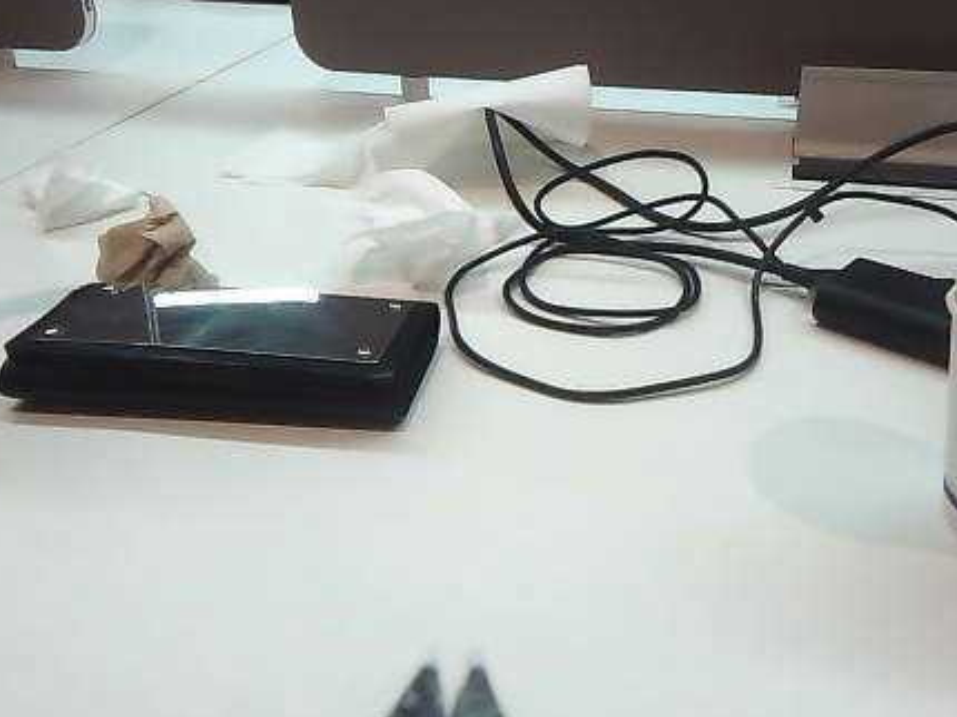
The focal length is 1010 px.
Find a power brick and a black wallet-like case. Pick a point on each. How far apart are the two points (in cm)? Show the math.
Power brick: at (889, 306), depth: about 48.2 cm
Black wallet-like case: at (225, 352), depth: about 42.9 cm
Difference in the image plane: about 29.9 cm
Depth difference = 48.2 - 42.9 = 5.3 cm
Straight-line distance = sqrt(difference in the image plane^2 + depth difference^2) = sqrt(29.9^2 + 5.3^2) = 30.4 cm
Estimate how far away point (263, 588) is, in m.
0.342
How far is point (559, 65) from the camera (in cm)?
82.8
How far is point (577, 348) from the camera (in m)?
0.486
